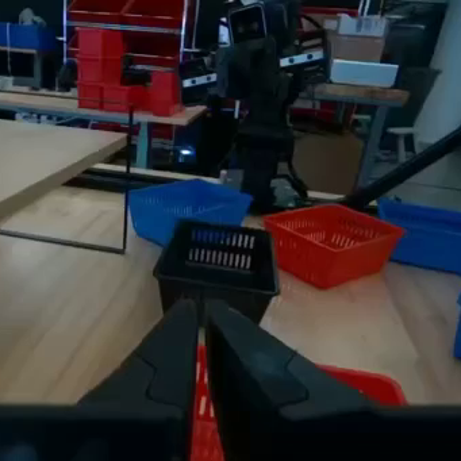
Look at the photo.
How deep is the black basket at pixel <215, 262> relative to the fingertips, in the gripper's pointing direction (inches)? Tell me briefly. 15.3 in more.
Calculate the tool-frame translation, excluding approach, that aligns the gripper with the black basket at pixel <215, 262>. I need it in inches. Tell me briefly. It's 1.8 in right and 5.5 in down.
